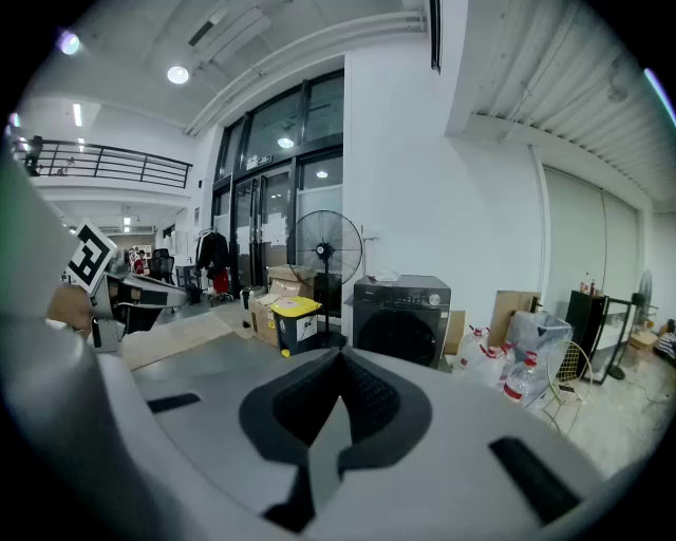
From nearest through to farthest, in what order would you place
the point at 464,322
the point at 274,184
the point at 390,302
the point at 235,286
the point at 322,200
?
the point at 390,302 < the point at 464,322 < the point at 322,200 < the point at 274,184 < the point at 235,286

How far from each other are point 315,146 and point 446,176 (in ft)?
6.26

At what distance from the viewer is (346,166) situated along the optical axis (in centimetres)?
172.3

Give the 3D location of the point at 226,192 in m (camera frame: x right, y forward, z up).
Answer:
(-2.750, 3.158, 1.856)

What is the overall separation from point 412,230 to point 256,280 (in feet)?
8.98

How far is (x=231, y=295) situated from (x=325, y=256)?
110.02 inches

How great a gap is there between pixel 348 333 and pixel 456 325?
1249mm

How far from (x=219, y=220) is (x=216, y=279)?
161.1 cm

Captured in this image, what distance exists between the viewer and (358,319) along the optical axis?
104.6cm

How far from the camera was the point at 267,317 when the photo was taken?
158.9 centimetres

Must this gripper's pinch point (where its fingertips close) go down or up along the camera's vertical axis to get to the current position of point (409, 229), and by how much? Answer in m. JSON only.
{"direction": "up", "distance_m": 0.468}

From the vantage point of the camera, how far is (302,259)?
243.2 cm

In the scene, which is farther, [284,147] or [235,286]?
[235,286]

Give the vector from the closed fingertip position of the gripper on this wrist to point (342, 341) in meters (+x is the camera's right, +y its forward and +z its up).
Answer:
(0.033, 1.692, -0.804)

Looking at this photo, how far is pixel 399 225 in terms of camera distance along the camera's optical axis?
1597mm

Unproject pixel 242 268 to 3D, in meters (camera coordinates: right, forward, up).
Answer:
(-2.028, 3.002, 0.015)

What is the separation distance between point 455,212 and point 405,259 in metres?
0.72

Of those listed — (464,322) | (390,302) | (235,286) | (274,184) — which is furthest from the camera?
(235,286)

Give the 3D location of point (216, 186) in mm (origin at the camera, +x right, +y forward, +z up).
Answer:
(-3134, 3149, 2095)

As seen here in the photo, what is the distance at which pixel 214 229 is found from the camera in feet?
10.72

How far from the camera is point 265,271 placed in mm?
2755

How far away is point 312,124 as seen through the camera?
7.441ft

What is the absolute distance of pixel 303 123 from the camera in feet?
7.43

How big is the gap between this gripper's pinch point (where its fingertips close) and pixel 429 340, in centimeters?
102.0

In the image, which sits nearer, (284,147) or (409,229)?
(409,229)

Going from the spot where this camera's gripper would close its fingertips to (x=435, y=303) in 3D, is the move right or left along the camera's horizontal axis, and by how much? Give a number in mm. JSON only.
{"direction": "right", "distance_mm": 559}

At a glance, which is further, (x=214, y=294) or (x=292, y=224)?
(x=214, y=294)
